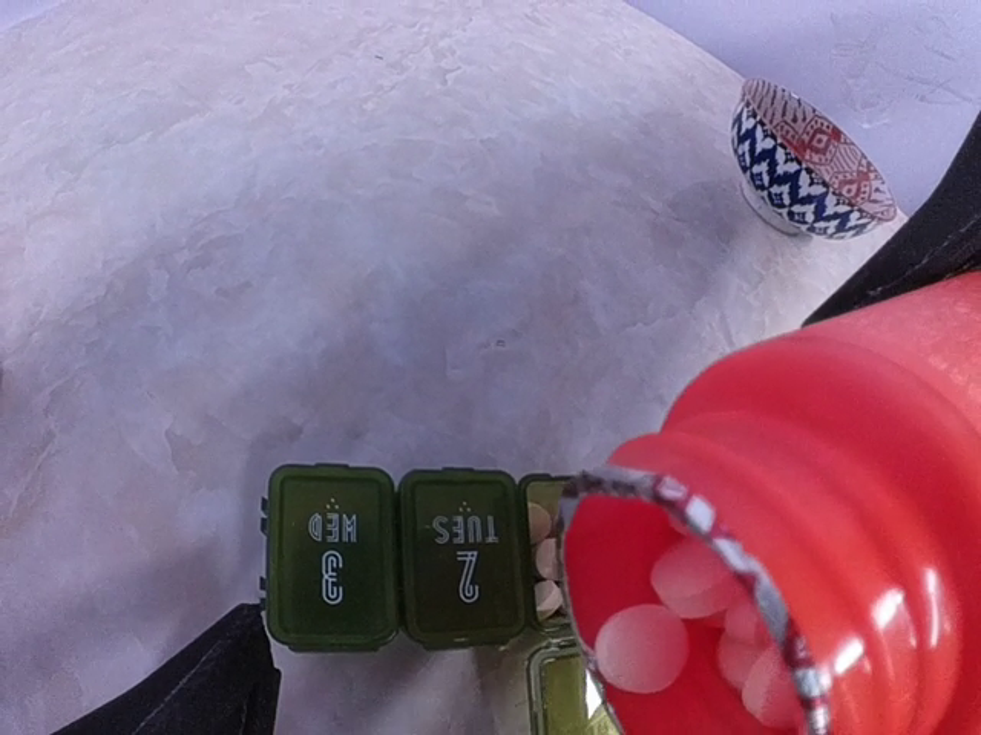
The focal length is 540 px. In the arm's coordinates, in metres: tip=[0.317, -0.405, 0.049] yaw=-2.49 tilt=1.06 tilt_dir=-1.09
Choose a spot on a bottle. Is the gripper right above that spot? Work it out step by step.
Bottle: pixel (825, 443)
Spot straight below the gripper: (498, 635)
Offset right in the picture ≈ 0.002 m
Offset up in the picture ≈ 0.006 m
Picture right, in the arm's axes = (cos(yaw), sin(yaw)) = (cos(-2.49), sin(-2.49)) = (-0.795, -0.606)
Picture up, in the arm's axes = (-sin(yaw), cos(yaw)) = (0.606, -0.795)
Move = offset right × picture right + offset up × picture up = 0.002 × (-0.795, -0.606) + 0.006 × (0.606, -0.795) = (0.002, -0.006) m
Goal = tip + move = (0.317, -0.405) + (0.002, -0.006) = (0.319, -0.411) m
Length of the move = √(0.002² + (-0.006)²) = 0.006 m
Lined up (within 0.02 m)? 0.006 < 0.02, so yes
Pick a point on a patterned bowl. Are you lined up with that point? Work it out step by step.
Patterned bowl: pixel (808, 179)
Spot straight below the gripper: (498, 635)
Offset right in the picture ≈ 0.158 m
Offset up in the picture ≈ 0.189 m
Picture right, in the arm's axes = (cos(yaw), sin(yaw)) = (cos(-2.49), sin(-2.49)) = (-0.795, -0.606)
Picture up, in the arm's axes = (-sin(yaw), cos(yaw)) = (0.606, -0.795)
Move = offset right × picture right + offset up × picture up = 0.158 × (-0.795, -0.606) + 0.189 × (0.606, -0.795) = (-0.011, -0.246) m
Goal = tip + move = (0.317, -0.405) + (-0.011, -0.246) = (0.306, -0.651) m
Length of the move = √((-0.011)² + (-0.246)²) = 0.246 m
Lined up (within 0.02 m)? 0.246 ≥ 0.02, so no
